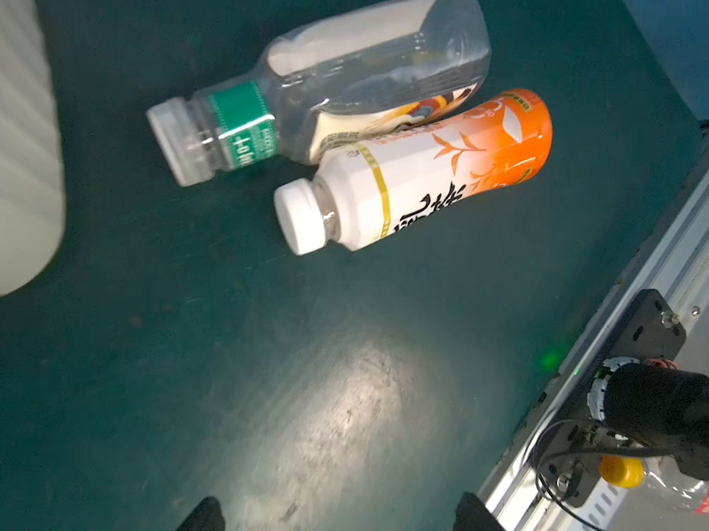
Does the orange-and-white bottle at (x=381, y=182) appear on the right-hand side relative to the gripper?
yes
How far forward, along the gripper's axis, is the orange-and-white bottle at (x=381, y=182) from the tips of the jaws?
approx. 14.7cm
